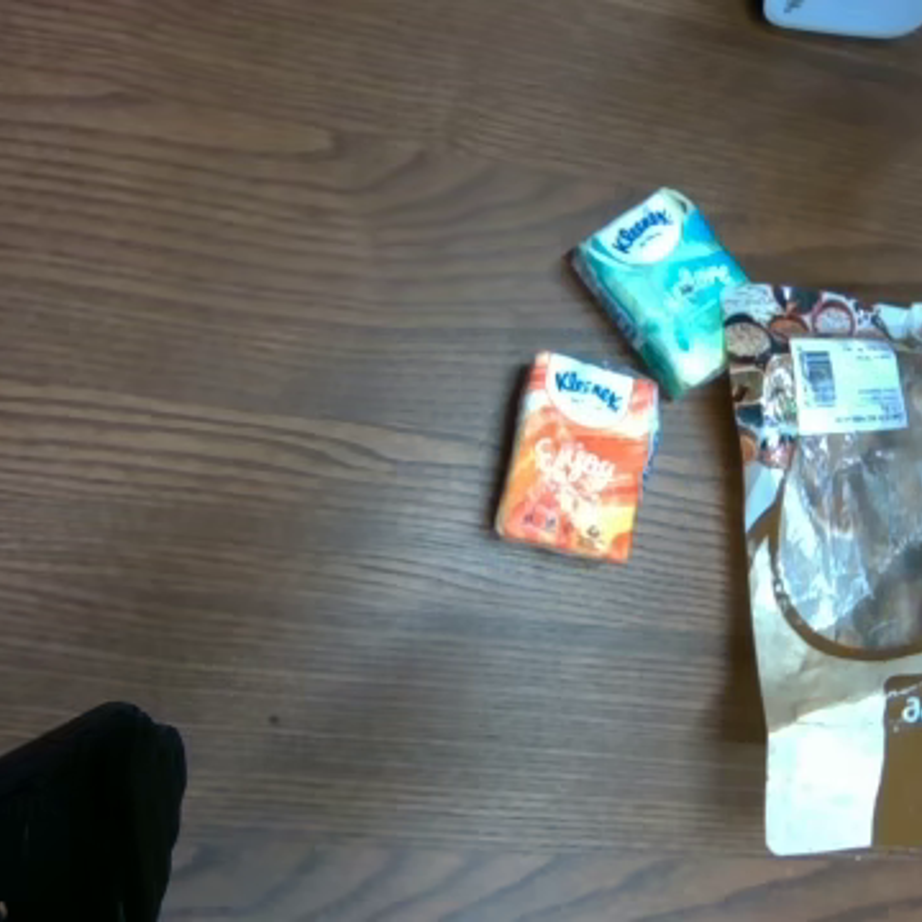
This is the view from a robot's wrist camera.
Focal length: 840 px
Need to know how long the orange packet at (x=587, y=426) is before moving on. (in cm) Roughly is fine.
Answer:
7 cm.
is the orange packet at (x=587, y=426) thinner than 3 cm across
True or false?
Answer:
False.
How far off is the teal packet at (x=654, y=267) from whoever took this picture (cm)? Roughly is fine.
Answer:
34 cm.
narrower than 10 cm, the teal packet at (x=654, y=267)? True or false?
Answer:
True.
